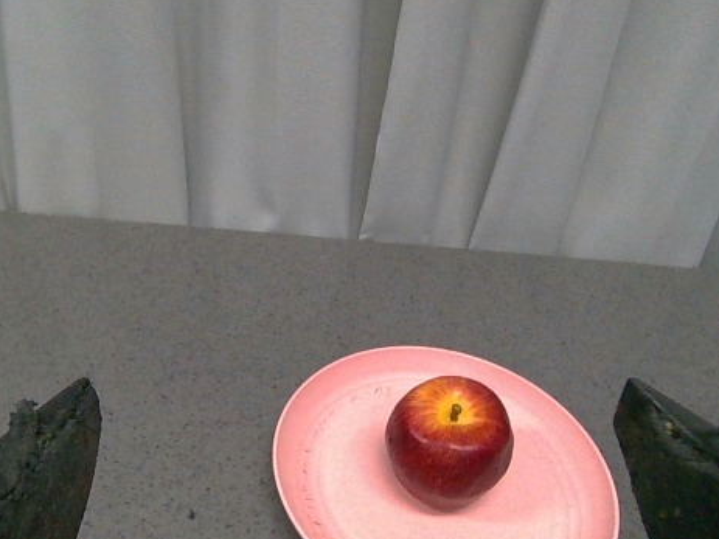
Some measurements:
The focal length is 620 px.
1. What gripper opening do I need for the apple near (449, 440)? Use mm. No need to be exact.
~81mm
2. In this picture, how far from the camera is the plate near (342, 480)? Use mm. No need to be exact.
~426mm
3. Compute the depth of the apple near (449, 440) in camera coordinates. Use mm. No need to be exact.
~374mm
